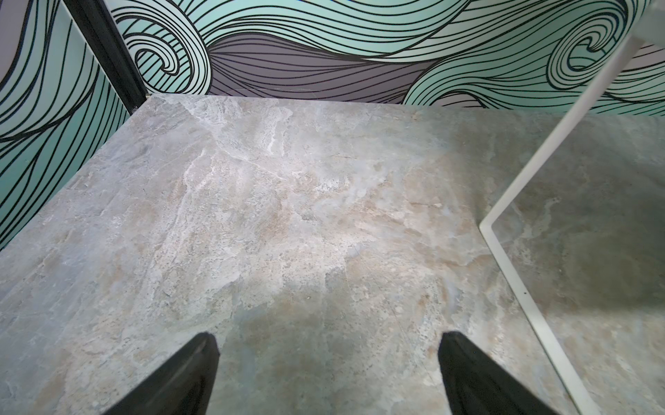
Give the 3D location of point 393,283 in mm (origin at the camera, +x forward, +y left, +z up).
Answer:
(189, -53, -55)

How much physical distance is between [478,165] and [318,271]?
242 millimetres

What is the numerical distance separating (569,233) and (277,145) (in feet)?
1.086

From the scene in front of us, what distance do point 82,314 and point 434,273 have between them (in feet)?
0.879

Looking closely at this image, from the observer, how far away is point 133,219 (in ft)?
0.734

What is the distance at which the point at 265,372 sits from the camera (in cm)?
14.8

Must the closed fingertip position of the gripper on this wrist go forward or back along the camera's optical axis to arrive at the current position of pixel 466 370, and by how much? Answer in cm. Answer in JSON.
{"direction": "back", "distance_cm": 1.8}

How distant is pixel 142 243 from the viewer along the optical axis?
8.12 inches

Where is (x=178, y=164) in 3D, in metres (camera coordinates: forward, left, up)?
(0.276, 0.177, 0.052)

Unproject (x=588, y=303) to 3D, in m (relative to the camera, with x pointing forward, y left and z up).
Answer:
(0.188, -0.211, -0.070)

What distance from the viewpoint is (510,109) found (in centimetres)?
42.5

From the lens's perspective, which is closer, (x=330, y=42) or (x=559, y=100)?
(x=330, y=42)

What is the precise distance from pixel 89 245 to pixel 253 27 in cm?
33.2

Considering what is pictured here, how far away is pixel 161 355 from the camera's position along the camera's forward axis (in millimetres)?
155

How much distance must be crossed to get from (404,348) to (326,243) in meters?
0.094

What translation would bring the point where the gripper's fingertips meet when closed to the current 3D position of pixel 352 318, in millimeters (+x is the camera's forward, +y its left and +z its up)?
(75, -17, -23)

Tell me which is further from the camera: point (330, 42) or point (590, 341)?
point (330, 42)

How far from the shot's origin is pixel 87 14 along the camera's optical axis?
0.282 metres

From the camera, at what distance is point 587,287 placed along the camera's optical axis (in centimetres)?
19.7

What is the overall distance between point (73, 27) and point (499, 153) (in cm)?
53.8

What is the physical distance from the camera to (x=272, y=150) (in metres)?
0.294

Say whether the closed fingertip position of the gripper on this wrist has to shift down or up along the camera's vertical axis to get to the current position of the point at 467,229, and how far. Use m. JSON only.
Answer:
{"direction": "up", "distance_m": 0.034}

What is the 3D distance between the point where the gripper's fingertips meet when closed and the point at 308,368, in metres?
0.072

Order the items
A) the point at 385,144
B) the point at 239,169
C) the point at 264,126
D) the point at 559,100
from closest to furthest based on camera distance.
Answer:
1. the point at 239,169
2. the point at 385,144
3. the point at 264,126
4. the point at 559,100

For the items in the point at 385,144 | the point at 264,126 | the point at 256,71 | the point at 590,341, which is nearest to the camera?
the point at 590,341

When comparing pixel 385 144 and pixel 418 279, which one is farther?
pixel 385 144

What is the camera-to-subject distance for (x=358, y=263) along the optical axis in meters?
0.197
